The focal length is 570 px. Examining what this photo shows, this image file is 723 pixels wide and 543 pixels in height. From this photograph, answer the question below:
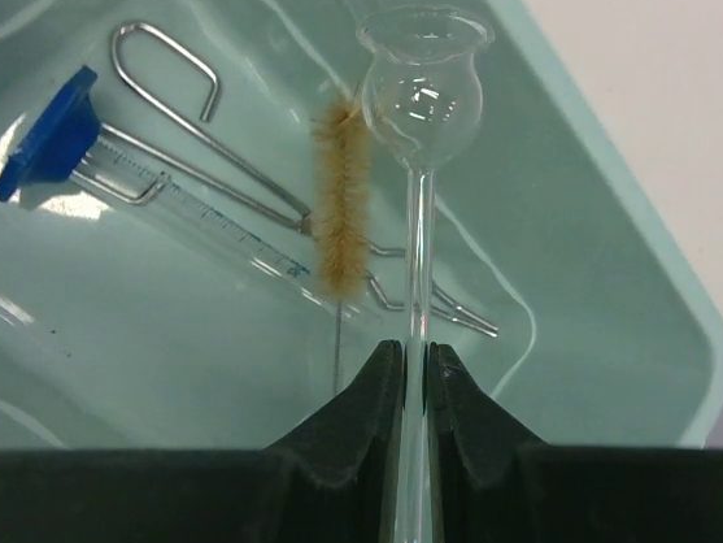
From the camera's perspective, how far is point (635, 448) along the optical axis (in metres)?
0.03

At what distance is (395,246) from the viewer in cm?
30.8

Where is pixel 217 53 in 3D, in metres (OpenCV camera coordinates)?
(-0.064, -0.099, 0.266)

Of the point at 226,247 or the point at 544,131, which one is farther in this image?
the point at 226,247

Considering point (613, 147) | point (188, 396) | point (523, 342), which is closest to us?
point (613, 147)

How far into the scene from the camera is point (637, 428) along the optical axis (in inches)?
8.60

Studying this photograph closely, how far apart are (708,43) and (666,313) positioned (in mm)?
297

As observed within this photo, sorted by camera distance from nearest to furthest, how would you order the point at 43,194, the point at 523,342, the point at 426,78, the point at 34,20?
the point at 426,78
the point at 34,20
the point at 43,194
the point at 523,342

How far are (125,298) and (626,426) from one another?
0.23 metres

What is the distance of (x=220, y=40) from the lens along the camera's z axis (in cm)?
26.4

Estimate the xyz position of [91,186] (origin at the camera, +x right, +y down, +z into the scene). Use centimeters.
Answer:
(-11.4, -3.6, 25.4)

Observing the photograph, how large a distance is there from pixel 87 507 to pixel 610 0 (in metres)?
0.42

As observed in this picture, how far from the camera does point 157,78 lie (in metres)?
0.26

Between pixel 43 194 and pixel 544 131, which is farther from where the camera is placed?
pixel 43 194

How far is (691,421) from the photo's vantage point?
0.20 meters

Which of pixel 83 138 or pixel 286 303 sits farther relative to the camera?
pixel 286 303

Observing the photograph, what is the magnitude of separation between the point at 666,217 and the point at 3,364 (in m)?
0.40

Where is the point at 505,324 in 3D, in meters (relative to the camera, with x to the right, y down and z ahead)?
(0.081, 0.029, 0.309)

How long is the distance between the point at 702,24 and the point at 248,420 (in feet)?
1.36

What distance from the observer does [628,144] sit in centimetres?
37.0

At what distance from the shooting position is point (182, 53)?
26.0 centimetres

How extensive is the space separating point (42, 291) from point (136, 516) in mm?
250

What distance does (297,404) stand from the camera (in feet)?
0.97
